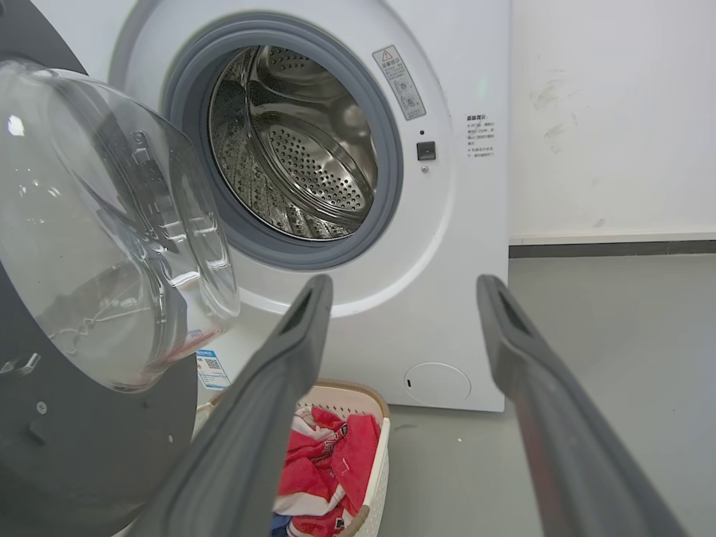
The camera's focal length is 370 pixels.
**Question:** What distance is the spot at pixel (694, 424) from the camera at (mm)?
**Answer:** 546 mm

**Question:** What distance is the spot at pixel (130, 380) from the camera at (mm)?
**Answer:** 298 mm

**Question:** What distance is the spot at pixel (347, 365) from the camera at (mm)?
**Answer:** 656 mm

**Question:** What distance is the spot at pixel (530, 231) from the camera at (mm)?
**Answer:** 1038 mm

